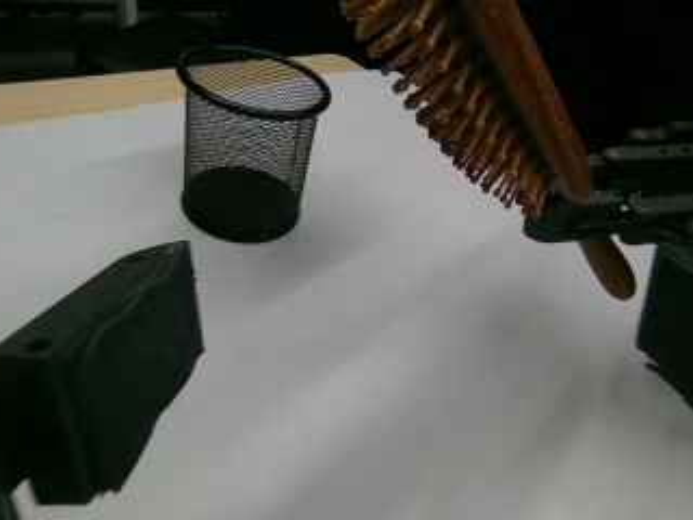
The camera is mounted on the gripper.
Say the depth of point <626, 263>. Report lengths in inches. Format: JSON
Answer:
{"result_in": 9.1}
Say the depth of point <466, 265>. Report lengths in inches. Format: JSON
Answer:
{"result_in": 14.4}
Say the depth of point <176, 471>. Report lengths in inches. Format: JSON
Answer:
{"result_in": 8.3}
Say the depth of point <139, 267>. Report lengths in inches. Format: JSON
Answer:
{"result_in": 3.3}
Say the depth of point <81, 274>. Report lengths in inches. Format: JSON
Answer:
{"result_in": 10.9}
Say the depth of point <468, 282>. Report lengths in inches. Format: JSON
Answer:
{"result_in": 13.8}
